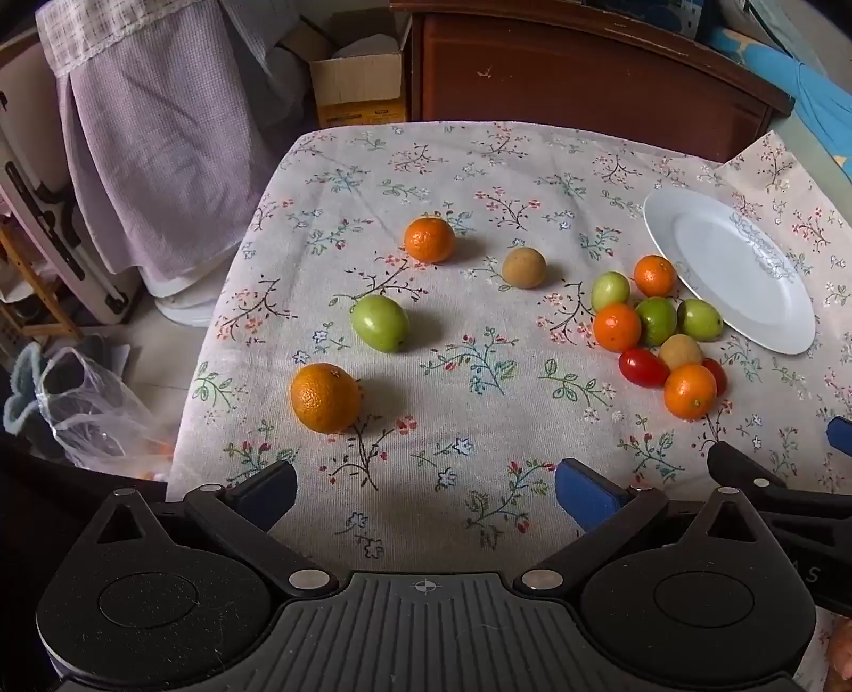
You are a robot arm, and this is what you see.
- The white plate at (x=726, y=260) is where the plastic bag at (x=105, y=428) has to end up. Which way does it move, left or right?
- Right.
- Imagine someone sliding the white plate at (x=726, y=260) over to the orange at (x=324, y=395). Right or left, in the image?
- Left.
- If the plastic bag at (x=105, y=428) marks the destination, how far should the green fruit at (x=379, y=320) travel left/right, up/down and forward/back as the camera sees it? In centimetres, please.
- 35.5 cm to the left, then 9.7 cm down, then 14.3 cm forward.
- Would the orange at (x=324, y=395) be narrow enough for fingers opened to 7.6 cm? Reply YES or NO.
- YES.
